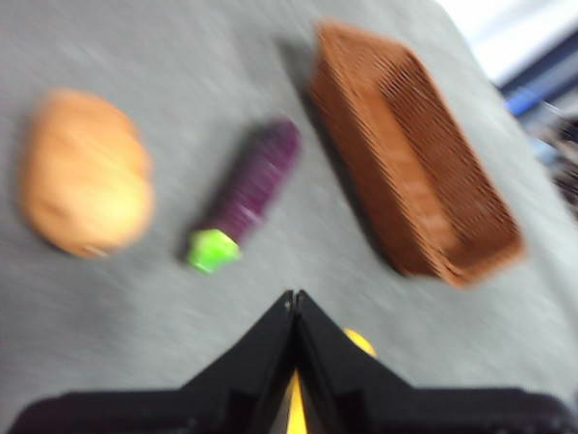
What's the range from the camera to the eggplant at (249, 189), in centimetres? 31.3 cm
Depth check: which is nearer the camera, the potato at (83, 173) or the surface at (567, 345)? the potato at (83, 173)
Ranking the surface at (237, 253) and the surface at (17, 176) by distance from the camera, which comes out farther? the surface at (237, 253)
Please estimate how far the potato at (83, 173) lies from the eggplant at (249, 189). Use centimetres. 11.5 cm
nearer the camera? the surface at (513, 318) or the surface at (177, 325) the surface at (177, 325)
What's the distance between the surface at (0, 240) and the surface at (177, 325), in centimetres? 10.5 cm
